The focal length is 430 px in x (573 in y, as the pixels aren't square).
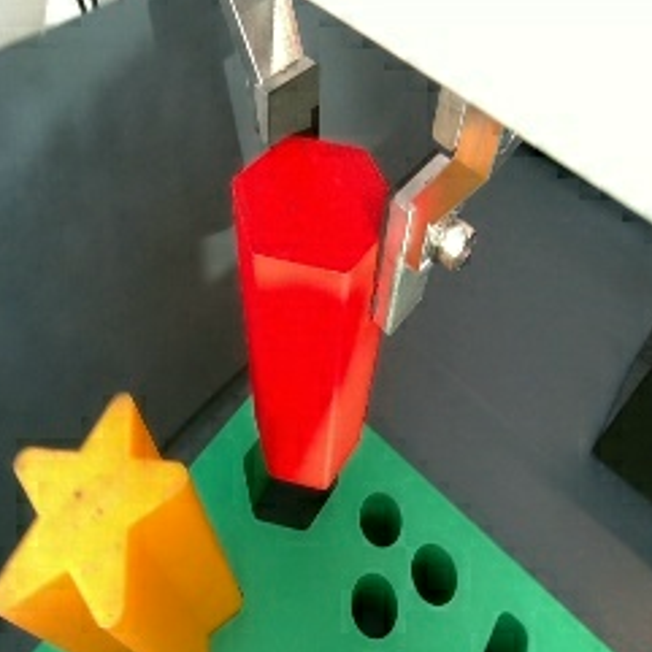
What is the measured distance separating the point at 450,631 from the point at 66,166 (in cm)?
29.1

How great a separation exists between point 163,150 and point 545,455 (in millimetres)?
306

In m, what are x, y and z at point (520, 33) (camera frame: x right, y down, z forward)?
(0.030, -0.034, 0.067)

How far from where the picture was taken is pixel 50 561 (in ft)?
0.361

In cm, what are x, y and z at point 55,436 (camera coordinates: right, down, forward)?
(-16.6, 5.1, 25.2)

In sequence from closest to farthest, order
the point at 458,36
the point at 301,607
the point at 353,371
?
the point at 458,36 → the point at 353,371 → the point at 301,607

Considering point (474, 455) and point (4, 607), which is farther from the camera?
point (474, 455)

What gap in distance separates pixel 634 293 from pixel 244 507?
0.349 m

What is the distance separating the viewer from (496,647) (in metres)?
0.217

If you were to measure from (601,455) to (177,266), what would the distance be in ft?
1.001

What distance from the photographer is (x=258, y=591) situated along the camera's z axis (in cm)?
20.1

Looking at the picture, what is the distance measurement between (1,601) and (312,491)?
0.134 metres

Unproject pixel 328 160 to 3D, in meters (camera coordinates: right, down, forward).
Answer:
(0.001, -0.041, 0.141)

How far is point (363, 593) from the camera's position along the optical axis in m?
0.220

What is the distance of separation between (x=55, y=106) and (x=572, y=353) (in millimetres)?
387

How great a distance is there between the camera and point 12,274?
241mm

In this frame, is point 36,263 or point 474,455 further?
point 474,455

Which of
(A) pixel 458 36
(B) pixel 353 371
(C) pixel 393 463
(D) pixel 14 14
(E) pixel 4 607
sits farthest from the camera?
(D) pixel 14 14

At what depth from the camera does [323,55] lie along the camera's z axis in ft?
1.185

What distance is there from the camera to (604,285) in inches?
14.59

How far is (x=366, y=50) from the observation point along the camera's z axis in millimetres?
386

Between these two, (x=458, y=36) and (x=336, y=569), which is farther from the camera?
(x=336, y=569)

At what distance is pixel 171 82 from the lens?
0.293 m
